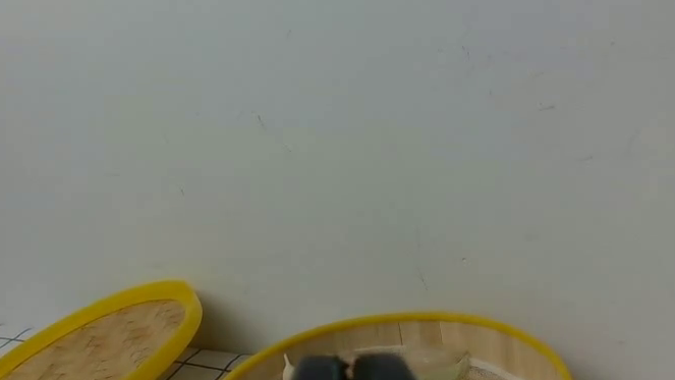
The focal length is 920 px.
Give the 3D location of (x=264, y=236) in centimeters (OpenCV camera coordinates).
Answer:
(-6.5, 4.2, 82.1)

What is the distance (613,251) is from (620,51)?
14.7cm

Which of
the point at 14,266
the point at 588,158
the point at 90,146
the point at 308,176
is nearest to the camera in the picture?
the point at 588,158

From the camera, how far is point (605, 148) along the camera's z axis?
650 millimetres

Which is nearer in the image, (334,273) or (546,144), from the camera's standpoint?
(546,144)

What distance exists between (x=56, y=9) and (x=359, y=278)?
0.369 metres

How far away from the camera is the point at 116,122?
0.855 metres

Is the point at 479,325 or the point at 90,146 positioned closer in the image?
the point at 479,325

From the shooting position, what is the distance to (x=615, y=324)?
0.694 m

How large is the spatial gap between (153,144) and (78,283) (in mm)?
208

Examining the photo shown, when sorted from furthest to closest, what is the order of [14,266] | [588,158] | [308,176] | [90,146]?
[14,266]
[90,146]
[308,176]
[588,158]

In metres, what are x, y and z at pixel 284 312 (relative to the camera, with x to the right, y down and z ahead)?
(-0.048, 0.112, 0.842)

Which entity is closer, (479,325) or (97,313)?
(479,325)

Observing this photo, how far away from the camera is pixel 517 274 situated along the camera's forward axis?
2.351 ft

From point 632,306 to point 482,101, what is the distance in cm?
18.6

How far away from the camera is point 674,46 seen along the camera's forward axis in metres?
0.605

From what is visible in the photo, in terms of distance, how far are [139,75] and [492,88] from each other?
0.326 m

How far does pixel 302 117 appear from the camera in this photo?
0.757m

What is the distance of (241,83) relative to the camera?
774 mm

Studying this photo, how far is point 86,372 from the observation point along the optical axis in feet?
2.791

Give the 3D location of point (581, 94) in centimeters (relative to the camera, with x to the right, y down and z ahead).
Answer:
(16.9, -6.6, 64.4)

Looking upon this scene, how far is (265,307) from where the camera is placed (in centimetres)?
85.1

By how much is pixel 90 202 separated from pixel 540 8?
49.0 centimetres
